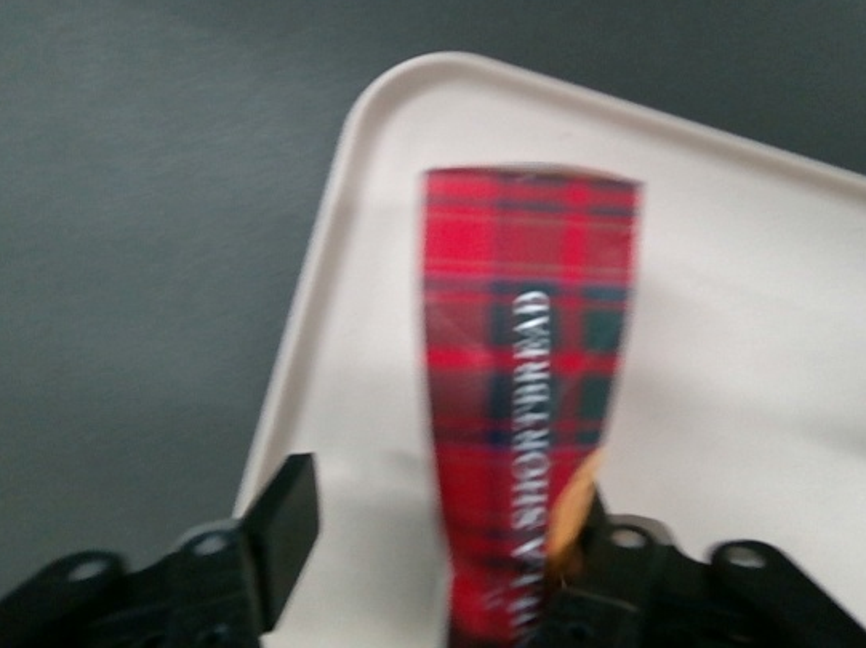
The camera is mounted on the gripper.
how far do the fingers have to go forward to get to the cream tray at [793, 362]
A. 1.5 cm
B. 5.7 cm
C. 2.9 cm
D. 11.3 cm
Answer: B
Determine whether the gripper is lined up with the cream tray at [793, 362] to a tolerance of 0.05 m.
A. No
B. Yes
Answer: A
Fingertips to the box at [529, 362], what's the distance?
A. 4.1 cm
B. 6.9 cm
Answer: B
